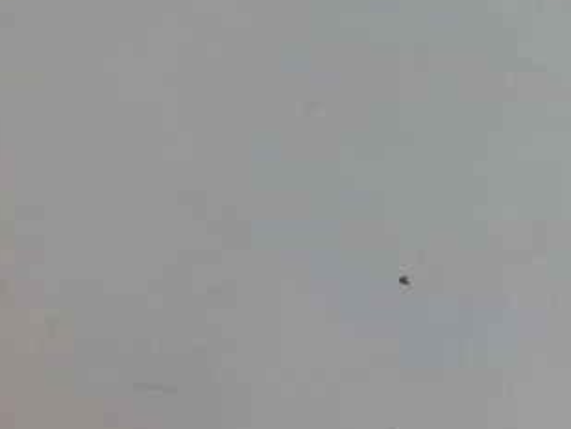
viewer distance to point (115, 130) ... 372 millimetres
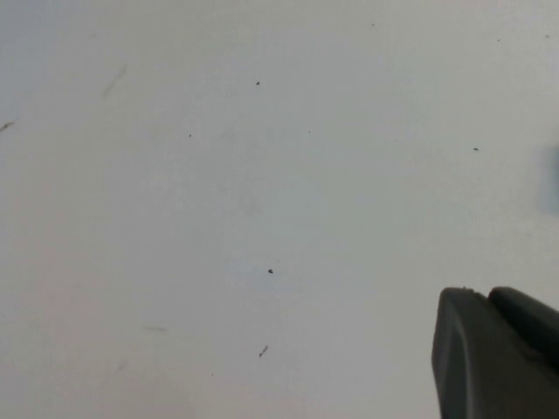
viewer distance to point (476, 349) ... 85 millimetres
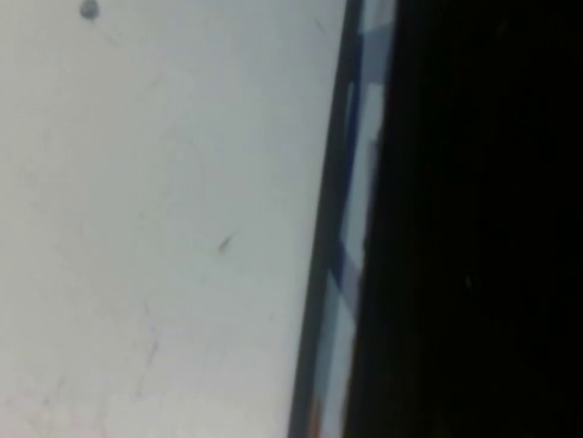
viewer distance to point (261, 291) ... 135 millimetres
